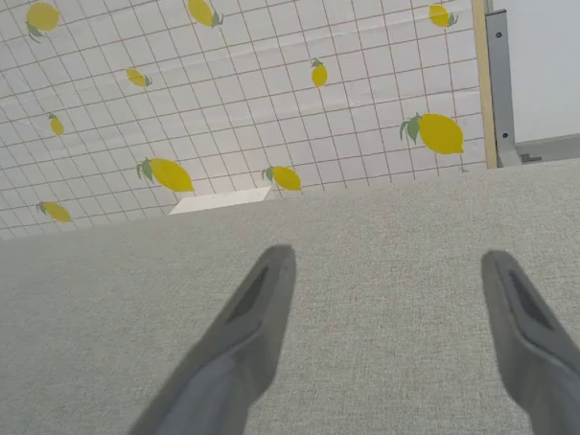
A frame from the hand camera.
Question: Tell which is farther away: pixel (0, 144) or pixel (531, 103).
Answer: The more distant is pixel (0, 144).

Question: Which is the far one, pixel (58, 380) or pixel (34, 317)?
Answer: pixel (34, 317)

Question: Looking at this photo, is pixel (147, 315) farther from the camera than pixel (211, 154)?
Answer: Nope.

